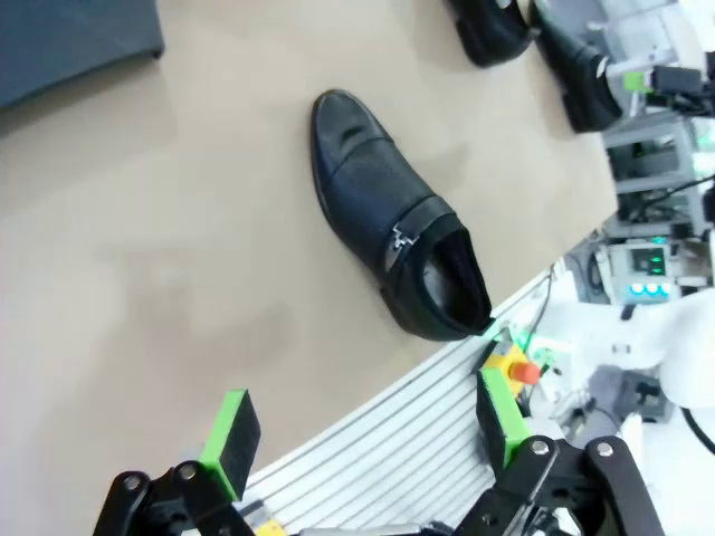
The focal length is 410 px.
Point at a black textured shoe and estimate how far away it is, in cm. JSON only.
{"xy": [400, 228], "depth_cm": 35.1}
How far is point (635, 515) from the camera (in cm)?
6.1
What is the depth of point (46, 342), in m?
0.27
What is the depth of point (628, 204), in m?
2.05
